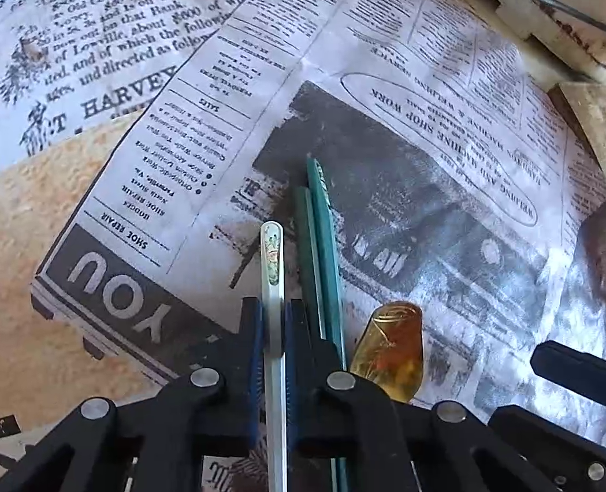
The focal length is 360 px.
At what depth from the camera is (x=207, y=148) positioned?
0.453ft

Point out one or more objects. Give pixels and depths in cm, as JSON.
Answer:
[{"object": "cloth", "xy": [44, 172], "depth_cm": 11.9}, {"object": "gold spoon", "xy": [391, 352], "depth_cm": 12.3}, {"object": "white stick", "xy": [274, 266], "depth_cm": 12.2}]

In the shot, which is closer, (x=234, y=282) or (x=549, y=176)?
(x=234, y=282)

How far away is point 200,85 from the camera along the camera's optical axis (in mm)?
144

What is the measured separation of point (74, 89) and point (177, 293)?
0.109 m

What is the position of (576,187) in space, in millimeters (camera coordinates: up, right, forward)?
(36, 192, 191)

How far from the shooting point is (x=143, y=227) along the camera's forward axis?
125 mm

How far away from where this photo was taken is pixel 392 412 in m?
0.072

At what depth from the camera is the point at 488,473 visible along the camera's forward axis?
0.055 meters

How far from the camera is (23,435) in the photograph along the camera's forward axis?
0.094 m

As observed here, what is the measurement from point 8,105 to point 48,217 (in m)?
0.070

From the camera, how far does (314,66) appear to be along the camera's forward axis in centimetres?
16.0

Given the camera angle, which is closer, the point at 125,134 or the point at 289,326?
the point at 289,326

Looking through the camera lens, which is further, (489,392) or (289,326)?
(489,392)

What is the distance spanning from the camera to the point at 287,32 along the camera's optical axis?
161 mm

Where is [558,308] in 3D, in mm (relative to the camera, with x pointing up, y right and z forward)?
(-39, 151, 167)

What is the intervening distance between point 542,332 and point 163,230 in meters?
0.196

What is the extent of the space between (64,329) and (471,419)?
0.134 m
